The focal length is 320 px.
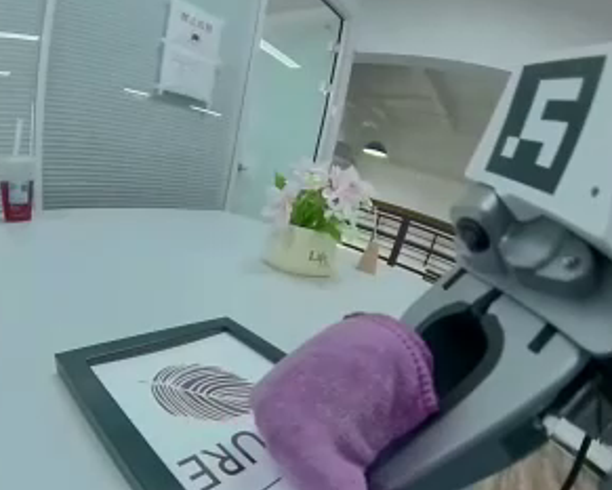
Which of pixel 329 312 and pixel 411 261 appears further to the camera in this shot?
pixel 411 261

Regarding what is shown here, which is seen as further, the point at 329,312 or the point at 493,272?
the point at 329,312

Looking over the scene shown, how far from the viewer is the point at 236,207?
6.999ft

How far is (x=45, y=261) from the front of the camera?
33.2 centimetres

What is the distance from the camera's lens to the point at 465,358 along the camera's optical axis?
6.32 inches

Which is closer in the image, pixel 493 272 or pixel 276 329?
pixel 493 272

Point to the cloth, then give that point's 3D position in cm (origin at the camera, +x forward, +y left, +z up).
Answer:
(341, 417), at (10.7, -1.6, -6.1)

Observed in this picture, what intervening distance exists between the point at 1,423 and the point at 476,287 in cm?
25.1

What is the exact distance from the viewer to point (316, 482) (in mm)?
96

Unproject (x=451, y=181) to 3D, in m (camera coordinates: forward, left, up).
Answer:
(4.275, -1.825, 0.845)

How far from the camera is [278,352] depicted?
234 mm

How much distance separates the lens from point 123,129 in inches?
52.78

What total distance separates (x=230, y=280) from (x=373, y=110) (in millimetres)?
4628

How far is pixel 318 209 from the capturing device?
516 mm

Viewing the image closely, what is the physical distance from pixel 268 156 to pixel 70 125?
136.5 centimetres

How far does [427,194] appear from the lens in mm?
4427

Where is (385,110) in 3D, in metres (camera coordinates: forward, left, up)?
(4.470, -1.076, 1.776)

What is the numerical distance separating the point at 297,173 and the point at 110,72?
48.08 inches
